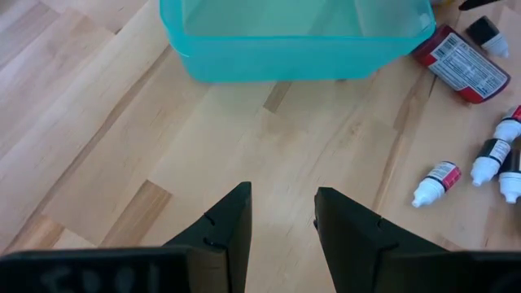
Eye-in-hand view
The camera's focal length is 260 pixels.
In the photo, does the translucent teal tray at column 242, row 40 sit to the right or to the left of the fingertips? left
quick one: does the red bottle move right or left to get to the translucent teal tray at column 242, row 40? left
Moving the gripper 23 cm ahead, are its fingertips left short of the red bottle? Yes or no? No
